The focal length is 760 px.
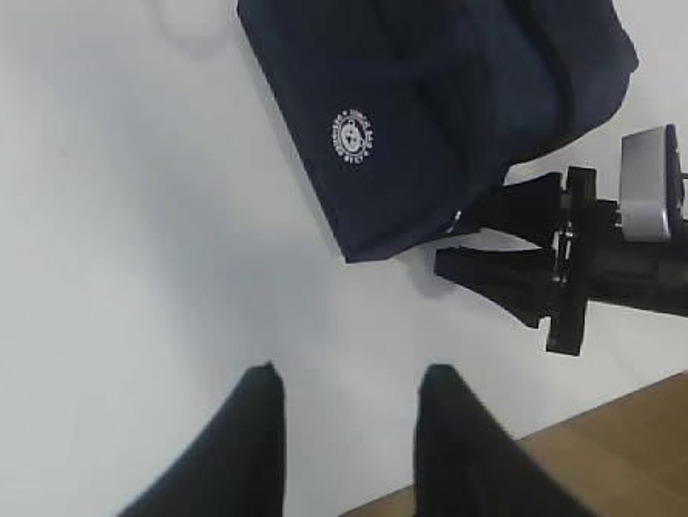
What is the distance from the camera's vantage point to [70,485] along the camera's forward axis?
42.8 cm

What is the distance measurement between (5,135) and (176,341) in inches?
6.58

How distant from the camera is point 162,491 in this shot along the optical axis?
3.20 inches

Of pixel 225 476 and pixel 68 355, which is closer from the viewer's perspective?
pixel 225 476

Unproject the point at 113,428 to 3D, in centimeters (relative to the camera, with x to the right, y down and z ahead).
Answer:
(-13.3, 9.8, 44.5)

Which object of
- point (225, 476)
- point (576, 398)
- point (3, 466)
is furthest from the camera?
point (576, 398)

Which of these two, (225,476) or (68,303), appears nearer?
(225,476)

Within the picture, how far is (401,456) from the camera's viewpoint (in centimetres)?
50.6

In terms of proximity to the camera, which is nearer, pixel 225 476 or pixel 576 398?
pixel 225 476

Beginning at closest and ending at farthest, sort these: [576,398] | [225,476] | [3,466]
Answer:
[225,476] < [3,466] < [576,398]

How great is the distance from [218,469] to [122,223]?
41.7cm

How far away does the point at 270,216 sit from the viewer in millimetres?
521

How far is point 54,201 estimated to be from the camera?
47.0 centimetres

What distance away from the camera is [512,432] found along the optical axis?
0.542 metres

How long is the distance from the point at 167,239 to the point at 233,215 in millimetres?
48

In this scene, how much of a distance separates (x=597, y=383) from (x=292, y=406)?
242 millimetres

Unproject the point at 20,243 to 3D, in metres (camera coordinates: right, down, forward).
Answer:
(-0.193, -0.009, 0.455)

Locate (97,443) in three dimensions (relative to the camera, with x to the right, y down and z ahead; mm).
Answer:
(-140, 105, 440)

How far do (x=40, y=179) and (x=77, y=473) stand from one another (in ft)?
0.582

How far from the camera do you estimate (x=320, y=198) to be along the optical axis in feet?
1.738

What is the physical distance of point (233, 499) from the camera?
0.081 m

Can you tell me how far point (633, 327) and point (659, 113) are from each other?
0.708 ft

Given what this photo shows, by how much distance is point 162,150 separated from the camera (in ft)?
1.660
